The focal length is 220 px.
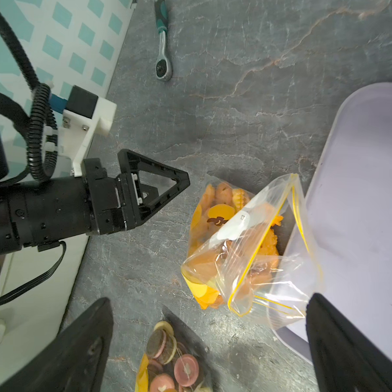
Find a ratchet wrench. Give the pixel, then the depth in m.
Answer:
[161,51], 0.374 m

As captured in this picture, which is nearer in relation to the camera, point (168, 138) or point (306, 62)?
point (306, 62)

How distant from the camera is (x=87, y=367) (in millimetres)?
84

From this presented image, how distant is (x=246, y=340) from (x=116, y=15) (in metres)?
0.65

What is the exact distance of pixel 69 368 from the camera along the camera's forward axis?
72 mm

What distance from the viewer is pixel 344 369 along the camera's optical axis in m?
0.07

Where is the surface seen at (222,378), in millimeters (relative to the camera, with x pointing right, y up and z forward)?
(34, -213, 280)

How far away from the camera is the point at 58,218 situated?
19.2 centimetres

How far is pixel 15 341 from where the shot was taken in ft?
1.25

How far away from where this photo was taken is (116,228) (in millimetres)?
199

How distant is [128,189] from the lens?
0.20 metres

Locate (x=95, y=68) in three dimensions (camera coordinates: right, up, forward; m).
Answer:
(-0.230, 0.274, 0.509)

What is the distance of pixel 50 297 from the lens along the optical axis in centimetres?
41.2

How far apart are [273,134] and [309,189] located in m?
0.08

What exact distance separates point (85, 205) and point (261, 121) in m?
0.23

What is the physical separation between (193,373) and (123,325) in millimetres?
153

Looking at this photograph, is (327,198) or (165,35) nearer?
(327,198)

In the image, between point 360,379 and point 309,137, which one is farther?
point 309,137
